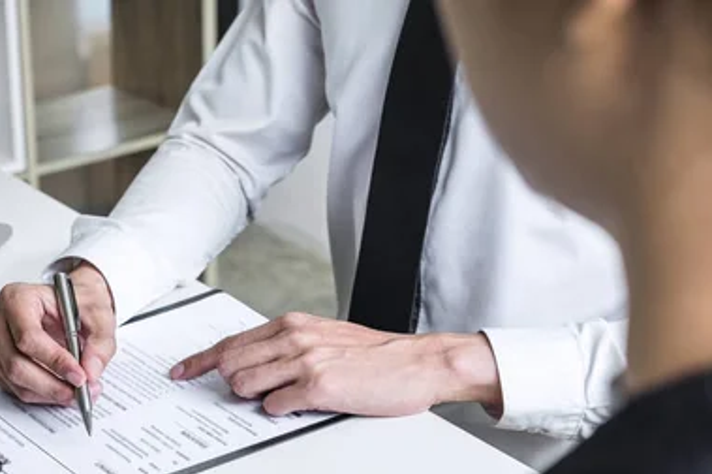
range to the silver pen at pixel (74, 343)	1.72 m.
Euclidean the white form paper at pixel (121, 414)–the silver pen at pixel (74, 343)	0.08 m.
